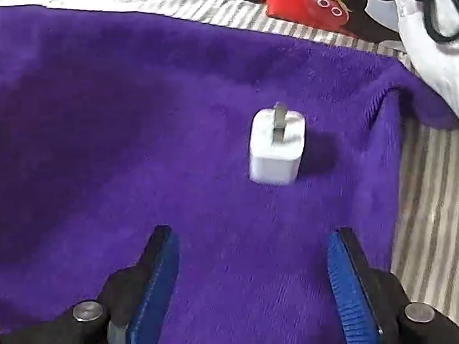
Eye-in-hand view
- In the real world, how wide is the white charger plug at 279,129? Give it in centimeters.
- Approximately 2.7 cm
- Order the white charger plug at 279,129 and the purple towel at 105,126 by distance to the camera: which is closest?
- The white charger plug
